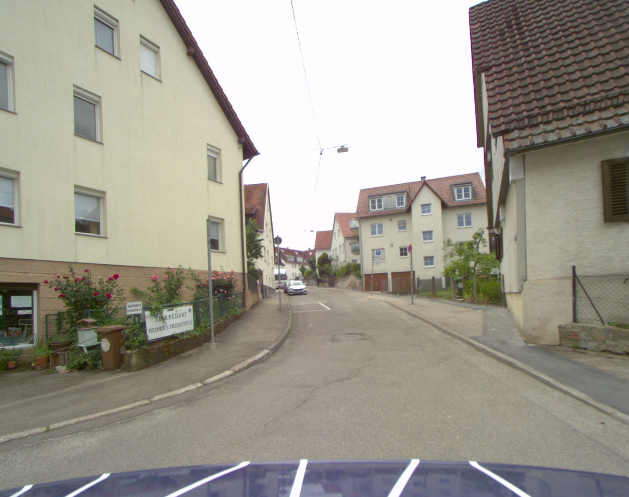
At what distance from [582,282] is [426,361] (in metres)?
3.12

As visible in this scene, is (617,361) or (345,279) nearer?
(617,361)

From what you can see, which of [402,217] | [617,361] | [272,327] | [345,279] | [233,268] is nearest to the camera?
[617,361]

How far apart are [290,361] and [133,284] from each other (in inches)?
267

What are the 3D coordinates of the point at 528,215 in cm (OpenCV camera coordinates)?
(415, -61, 673)

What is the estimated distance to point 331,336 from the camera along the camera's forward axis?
9.54 meters

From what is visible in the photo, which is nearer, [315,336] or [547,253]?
[547,253]

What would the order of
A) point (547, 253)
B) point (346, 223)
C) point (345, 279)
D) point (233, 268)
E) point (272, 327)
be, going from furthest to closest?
1. point (346, 223)
2. point (345, 279)
3. point (233, 268)
4. point (272, 327)
5. point (547, 253)

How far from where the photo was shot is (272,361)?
7.10m

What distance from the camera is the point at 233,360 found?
703 centimetres

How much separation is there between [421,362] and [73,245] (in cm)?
992

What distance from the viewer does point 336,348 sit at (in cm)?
796

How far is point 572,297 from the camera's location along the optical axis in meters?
6.03

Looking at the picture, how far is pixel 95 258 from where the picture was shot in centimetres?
992

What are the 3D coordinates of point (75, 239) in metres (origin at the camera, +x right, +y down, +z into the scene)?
(-6.99, -0.22, 9.56)

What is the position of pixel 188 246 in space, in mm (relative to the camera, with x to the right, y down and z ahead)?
(-4887, -18, 12702)

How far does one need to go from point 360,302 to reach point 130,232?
1362cm

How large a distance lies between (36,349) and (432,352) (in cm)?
1016

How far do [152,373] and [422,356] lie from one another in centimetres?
553

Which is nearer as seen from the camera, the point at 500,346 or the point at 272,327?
the point at 500,346

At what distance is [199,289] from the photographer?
10.8m

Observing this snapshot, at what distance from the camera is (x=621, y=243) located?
237 inches

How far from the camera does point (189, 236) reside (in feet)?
42.1
